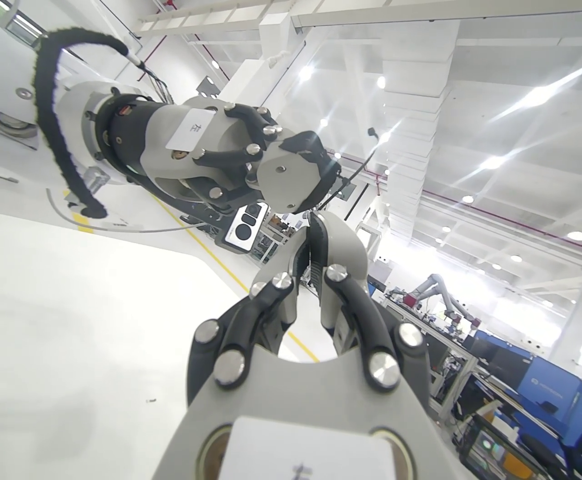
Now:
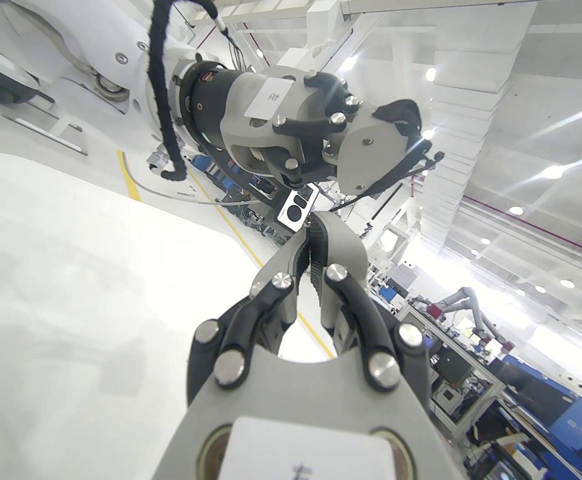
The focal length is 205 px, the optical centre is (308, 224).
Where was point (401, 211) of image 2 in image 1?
[370, 209]
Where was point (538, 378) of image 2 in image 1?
[503, 347]
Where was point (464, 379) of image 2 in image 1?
[444, 360]
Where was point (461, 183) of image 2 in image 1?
[419, 179]
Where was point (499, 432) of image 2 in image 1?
[478, 403]
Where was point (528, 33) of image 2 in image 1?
[457, 45]
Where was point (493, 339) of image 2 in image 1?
[462, 318]
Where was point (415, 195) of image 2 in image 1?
[381, 194]
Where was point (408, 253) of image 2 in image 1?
[382, 248]
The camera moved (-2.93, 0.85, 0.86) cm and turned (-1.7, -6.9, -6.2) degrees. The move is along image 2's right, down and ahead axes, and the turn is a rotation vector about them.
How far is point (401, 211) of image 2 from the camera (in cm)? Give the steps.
Match in image 1: (370, 209)
Lens distortion: small
Corrected for the turn = (370, 209) rotated by (1.7, 6.9, 6.2) degrees = (400, 211)
Parallax in x = 400 - 401 = -1 px, too small to triangulate
Depth ~ 716.1 cm
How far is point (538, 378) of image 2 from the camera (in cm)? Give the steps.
Match in image 1: (503, 347)
Lens distortion: small
Corrected for the turn = (503, 347) rotated by (1.7, 6.9, 6.2) degrees = (535, 378)
Parallax in x = 535 - 538 = -3 px, too small to triangulate
Depth ~ 238.7 cm
